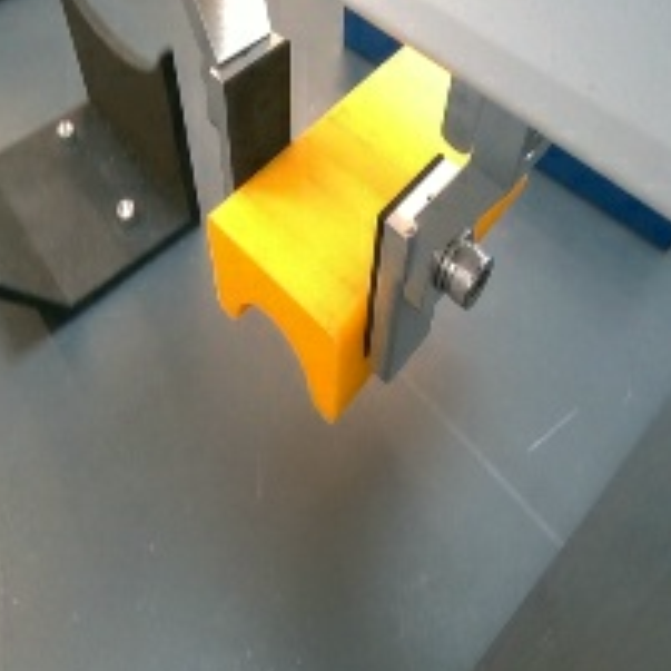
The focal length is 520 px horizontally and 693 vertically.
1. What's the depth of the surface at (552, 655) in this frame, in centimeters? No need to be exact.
Roughly 16 centimeters.
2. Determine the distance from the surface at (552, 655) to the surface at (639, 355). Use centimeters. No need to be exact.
Roughly 13 centimeters.
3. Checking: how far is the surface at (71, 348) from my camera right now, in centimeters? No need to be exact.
Roughly 24 centimeters.
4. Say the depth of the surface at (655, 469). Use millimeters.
Roughly 196 millimeters.
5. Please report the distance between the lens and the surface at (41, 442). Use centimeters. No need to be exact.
Roughly 21 centimeters.
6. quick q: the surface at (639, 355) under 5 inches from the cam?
Nope.
